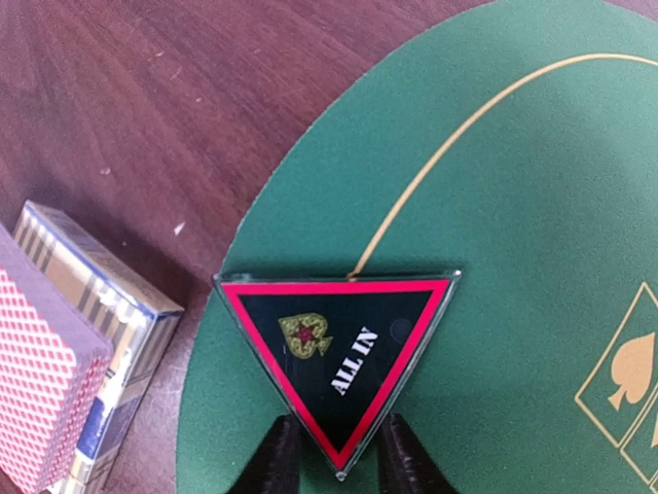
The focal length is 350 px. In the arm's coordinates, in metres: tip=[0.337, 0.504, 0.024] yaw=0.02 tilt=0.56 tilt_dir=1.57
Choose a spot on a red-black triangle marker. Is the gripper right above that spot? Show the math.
Red-black triangle marker: at (339, 345)
Going straight down, the gripper lands at: (339, 431)
Gap right in the image ≈ 0.001 m
Gap up in the image ≈ 0.028 m
Image right, in the arm's axes = (cos(yaw), sin(yaw)) = (cos(0.02), sin(0.02)) = (1.000, 0.020)
Image up, in the arm's axes = (-sin(yaw), cos(yaw)) = (-0.020, 1.000)
Move = gap right * image right + gap up * image up = 0.001 * (1.000, 0.020) + 0.028 * (-0.020, 1.000) = (0.000, 0.028) m
Goal = tip + move = (0.337, 0.504) + (0.000, 0.028) = (0.337, 0.532) m
Distance to move = sqrt(0.000^2 + 0.028^2) = 0.028 m
Lined up (within 0.02 m)? 0.028 >= 0.02, so no
